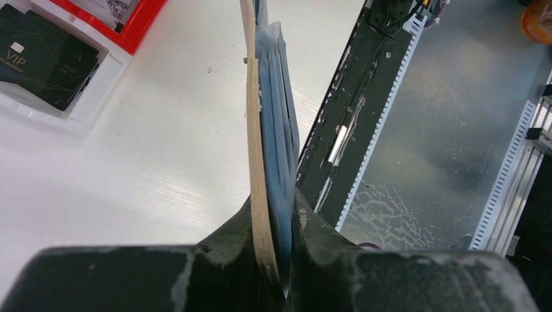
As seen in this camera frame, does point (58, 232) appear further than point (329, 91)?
No

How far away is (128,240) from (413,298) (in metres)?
0.462

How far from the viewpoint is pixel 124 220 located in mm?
407

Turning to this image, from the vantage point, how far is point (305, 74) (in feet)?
1.557

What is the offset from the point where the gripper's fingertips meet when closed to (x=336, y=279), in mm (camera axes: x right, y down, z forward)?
(10, -1, -109)

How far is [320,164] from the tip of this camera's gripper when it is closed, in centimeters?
35.5

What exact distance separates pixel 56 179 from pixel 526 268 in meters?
1.147

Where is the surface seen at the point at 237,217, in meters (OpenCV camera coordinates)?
(-0.015, 0.022, 0.100)

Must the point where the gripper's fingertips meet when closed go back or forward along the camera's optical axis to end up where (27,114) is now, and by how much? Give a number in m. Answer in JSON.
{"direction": "forward", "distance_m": 0.152}

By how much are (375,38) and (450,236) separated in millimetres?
449

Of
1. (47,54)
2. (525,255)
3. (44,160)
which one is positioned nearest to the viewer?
(47,54)

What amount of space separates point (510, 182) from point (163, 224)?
0.752 metres

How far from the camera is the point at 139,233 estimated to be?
415 millimetres

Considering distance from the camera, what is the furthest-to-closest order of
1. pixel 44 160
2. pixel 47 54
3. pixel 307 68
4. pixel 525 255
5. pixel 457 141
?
1. pixel 525 255
2. pixel 457 141
3. pixel 307 68
4. pixel 44 160
5. pixel 47 54

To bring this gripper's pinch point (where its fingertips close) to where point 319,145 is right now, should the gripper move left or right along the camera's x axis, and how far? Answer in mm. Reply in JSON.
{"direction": "right", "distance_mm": 71}

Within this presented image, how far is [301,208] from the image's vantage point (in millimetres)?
108

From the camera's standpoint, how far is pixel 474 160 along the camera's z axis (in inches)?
24.03

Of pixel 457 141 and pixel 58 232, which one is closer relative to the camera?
pixel 58 232

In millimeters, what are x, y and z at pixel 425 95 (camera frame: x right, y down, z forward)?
(288, -121, 554)

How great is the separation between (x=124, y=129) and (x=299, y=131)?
0.268m

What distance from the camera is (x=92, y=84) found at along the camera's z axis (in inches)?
13.54

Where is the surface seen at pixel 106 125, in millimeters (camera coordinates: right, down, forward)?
(-243, -43, 390)

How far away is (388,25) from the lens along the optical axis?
1.660 feet

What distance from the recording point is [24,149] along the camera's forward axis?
36.3cm

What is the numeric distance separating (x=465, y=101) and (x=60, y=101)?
713 millimetres

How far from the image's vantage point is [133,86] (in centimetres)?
39.6
